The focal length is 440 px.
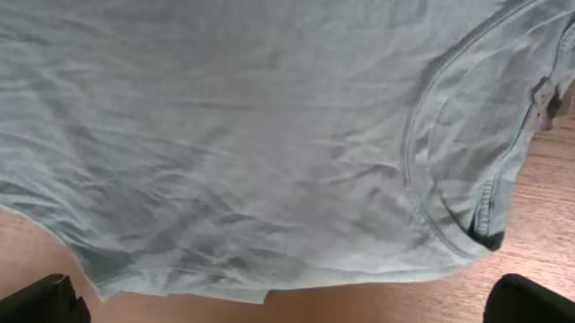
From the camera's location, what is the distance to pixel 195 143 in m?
0.32

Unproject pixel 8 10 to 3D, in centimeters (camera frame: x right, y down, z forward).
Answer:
(-20.1, -10.9, 31.7)

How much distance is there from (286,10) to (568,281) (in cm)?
26.8

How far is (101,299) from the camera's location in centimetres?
40.0

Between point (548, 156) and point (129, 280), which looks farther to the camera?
point (129, 280)

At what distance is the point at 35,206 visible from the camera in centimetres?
37.7

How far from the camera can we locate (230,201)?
33.5 cm

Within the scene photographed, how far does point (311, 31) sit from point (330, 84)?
35mm

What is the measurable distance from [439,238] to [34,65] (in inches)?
12.76

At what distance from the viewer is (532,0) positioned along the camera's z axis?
0.812ft

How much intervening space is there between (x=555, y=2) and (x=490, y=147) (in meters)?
0.09

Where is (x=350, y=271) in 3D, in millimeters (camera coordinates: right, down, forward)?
(49, 84, 332)

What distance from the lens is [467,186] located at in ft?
0.95

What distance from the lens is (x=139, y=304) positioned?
15.60 inches

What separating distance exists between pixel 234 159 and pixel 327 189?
0.07 m

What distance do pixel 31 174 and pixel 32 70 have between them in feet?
0.29

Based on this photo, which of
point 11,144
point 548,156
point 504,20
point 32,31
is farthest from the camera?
point 11,144

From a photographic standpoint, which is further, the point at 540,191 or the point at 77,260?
the point at 77,260

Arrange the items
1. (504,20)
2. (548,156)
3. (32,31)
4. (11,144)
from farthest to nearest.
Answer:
1. (11,144)
2. (32,31)
3. (548,156)
4. (504,20)

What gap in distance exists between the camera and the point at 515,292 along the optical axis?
85 millimetres

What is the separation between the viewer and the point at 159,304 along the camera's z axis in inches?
15.39

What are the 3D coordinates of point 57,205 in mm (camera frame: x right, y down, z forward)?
(-198, 38, 371)
